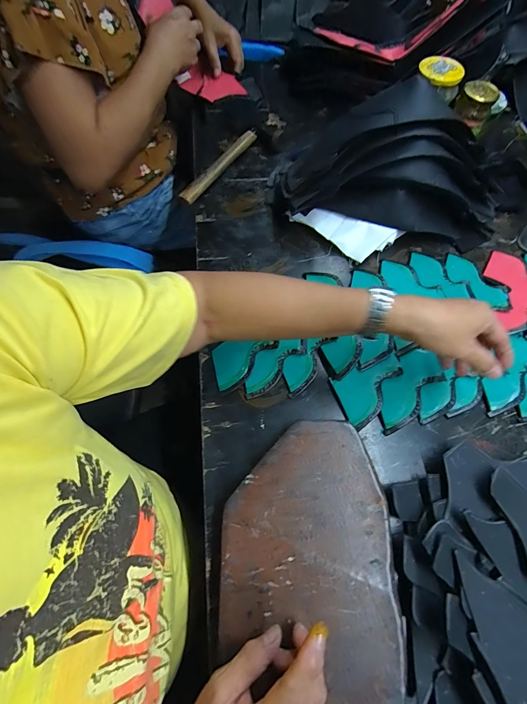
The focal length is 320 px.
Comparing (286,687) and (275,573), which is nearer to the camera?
(286,687)

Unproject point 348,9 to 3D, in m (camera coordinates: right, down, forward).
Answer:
(0.159, -0.640, 0.590)

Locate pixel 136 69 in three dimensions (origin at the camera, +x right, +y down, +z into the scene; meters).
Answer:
(-0.203, -0.450, 0.502)

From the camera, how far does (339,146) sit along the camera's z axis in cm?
45.5

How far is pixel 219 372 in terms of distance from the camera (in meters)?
0.413

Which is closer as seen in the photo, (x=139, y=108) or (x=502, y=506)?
(x=502, y=506)

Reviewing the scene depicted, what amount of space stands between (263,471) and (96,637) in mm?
194

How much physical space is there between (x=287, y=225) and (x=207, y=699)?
22.34 inches

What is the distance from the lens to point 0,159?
1.251 metres

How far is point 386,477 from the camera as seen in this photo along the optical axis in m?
0.374

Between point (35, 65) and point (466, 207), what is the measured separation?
2.095ft

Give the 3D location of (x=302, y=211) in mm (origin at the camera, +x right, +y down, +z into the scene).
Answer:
(62, -224, 502)

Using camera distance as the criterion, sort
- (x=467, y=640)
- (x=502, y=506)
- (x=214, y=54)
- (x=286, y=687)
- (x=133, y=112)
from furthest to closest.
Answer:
1. (x=214, y=54)
2. (x=133, y=112)
3. (x=502, y=506)
4. (x=467, y=640)
5. (x=286, y=687)

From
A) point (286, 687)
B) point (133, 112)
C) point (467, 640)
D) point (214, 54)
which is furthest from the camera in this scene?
point (214, 54)

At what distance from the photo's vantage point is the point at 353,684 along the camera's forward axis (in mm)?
279

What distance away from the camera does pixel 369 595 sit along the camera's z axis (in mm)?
308

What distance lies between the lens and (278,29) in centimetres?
77.3

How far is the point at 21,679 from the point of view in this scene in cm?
15.5

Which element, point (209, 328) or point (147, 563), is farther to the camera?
point (209, 328)

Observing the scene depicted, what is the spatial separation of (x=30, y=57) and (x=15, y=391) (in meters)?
0.499

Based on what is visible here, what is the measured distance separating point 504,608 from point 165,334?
40.1 cm

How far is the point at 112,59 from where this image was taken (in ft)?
1.709

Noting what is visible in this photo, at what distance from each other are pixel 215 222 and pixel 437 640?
60.3 cm
